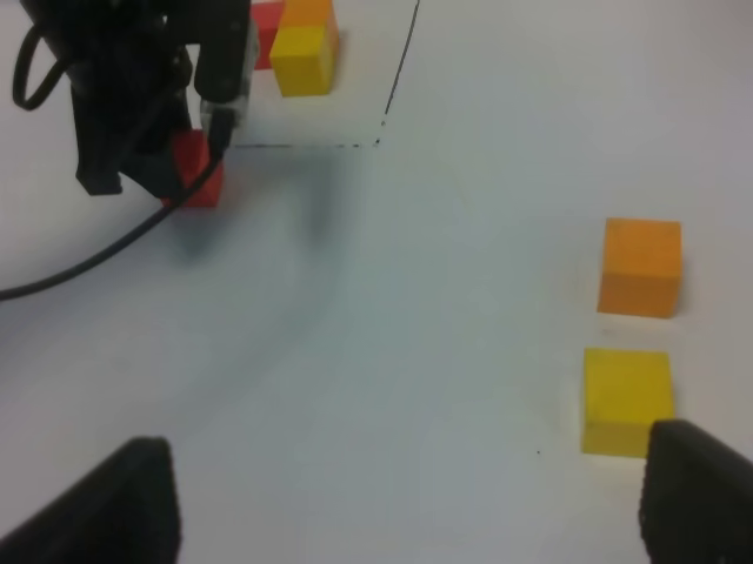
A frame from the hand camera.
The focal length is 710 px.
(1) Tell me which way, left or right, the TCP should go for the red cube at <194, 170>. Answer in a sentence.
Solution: In this image, the red cube at <194, 170> sits on the gripper's left.
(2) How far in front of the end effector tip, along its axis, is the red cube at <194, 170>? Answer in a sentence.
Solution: Moving straight along its axis, the tool tip reaches the level of the red cube at <194, 170> after 35.5 cm.
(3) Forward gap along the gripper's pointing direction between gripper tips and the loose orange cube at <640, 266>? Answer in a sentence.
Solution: The gripper's remaining advance to be level with the loose orange cube at <640, 266> is 26.6 cm.
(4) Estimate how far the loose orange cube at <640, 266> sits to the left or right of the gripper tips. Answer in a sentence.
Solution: The lateral offset of the loose orange cube at <640, 266> from the gripper fingertips is 14.2 cm right.
